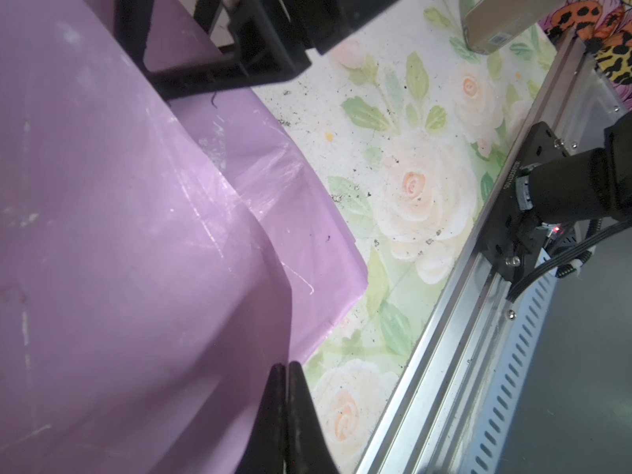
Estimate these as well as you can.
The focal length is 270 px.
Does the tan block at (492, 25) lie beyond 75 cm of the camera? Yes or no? no
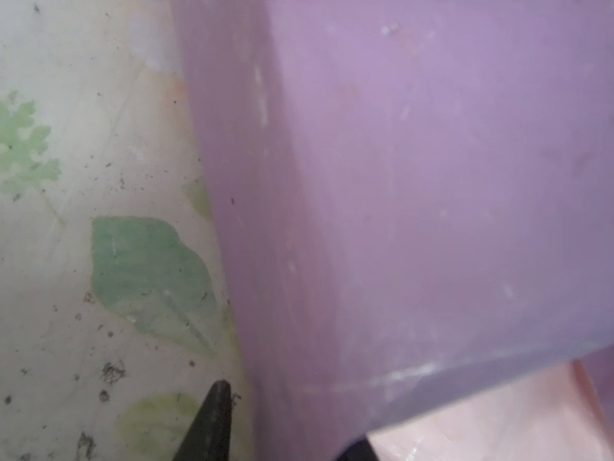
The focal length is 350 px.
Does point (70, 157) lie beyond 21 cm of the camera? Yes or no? no
